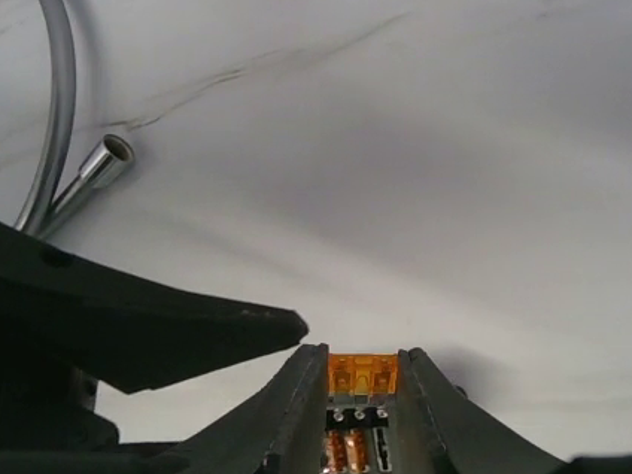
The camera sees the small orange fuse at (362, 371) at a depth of 145 millimeters.
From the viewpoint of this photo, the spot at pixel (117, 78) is 408 millimeters away.
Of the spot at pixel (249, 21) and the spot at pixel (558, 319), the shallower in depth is the spot at pixel (558, 319).
